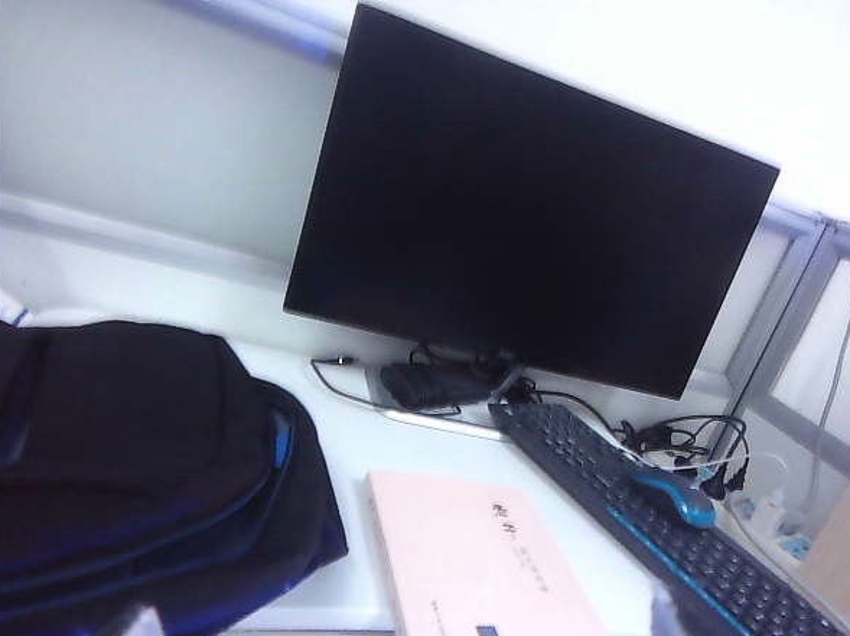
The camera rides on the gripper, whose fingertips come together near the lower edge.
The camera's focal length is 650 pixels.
Left or right of the gripper: the book seen at (482, 576)? Return JSON.
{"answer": "right"}
how far do I still have to push forward to be even with the book seen at (482, 576)
In millimeters, please. Return JSON.
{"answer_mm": 290}
